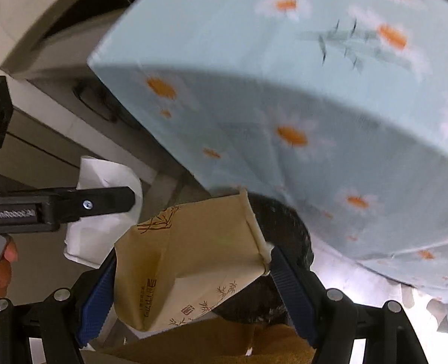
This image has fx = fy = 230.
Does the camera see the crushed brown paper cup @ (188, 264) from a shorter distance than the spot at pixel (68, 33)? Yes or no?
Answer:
yes
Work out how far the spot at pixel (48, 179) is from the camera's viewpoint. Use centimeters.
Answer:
60.5 cm
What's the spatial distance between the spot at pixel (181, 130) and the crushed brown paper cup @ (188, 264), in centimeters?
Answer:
18.5 cm
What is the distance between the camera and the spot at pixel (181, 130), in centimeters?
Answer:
24.8 cm
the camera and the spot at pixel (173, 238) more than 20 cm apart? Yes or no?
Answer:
no
